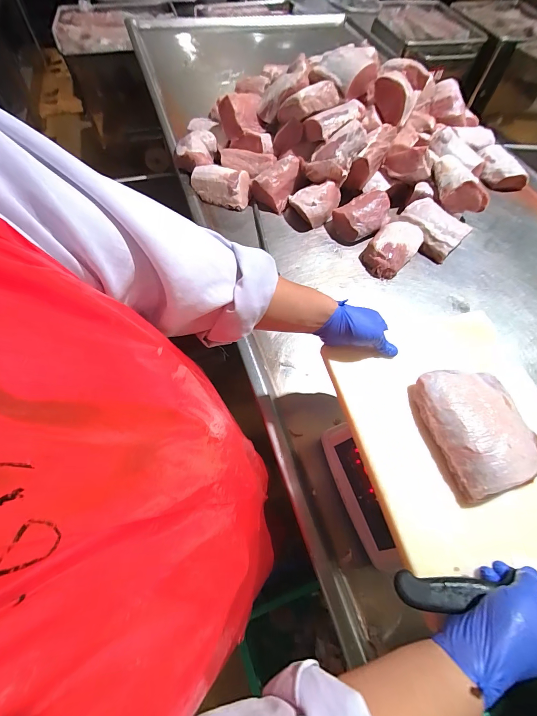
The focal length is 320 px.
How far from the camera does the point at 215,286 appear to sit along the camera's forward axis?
13.85 inches

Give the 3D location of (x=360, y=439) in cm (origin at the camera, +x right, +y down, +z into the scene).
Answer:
(12.8, 11.3, 44.2)

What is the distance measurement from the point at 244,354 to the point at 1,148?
1.618 ft

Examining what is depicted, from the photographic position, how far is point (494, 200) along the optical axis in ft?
3.447

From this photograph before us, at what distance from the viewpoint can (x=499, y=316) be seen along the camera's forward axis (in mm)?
800

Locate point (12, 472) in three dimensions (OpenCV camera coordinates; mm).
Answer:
(-108, 48, 134)

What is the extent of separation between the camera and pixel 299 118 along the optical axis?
0.904m

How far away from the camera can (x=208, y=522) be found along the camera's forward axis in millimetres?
248

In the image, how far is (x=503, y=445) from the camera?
1.283 ft

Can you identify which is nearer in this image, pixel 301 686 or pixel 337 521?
pixel 301 686

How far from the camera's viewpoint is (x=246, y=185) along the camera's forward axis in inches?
36.39

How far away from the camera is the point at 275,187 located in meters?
0.891

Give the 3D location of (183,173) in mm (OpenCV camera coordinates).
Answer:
(-247, -537, 923)

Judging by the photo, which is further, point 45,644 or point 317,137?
point 317,137

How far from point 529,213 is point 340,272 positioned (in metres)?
0.750

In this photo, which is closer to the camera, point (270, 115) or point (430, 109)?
point (270, 115)

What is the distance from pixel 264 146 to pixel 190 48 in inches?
53.30

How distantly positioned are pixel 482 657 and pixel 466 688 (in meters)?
0.028

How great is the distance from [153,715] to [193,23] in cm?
234.8

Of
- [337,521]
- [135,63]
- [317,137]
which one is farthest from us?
[135,63]

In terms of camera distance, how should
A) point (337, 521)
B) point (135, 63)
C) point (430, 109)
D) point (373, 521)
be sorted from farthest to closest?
point (135, 63) → point (430, 109) → point (337, 521) → point (373, 521)

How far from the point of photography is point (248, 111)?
96.4 centimetres

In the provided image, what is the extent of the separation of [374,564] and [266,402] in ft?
1.019
